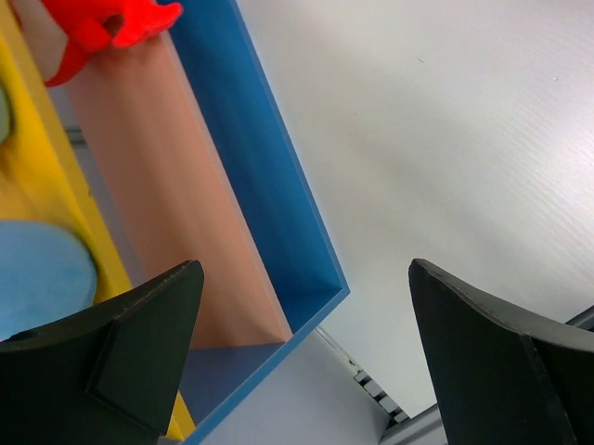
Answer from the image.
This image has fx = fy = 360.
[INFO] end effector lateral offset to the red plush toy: 8.8 in left
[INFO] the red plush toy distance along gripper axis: 10.5 in
